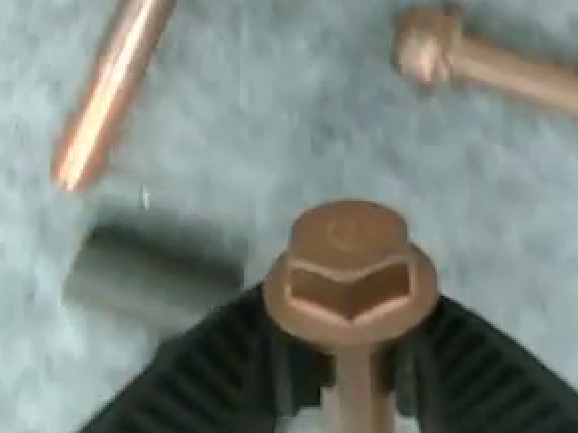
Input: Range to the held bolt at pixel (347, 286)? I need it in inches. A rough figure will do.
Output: 4
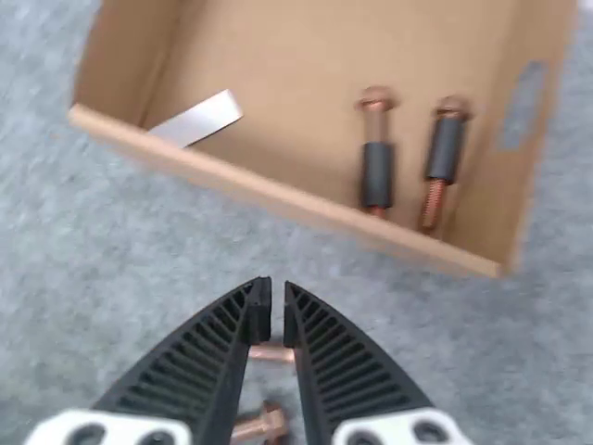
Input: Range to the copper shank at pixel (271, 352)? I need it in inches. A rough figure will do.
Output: 9
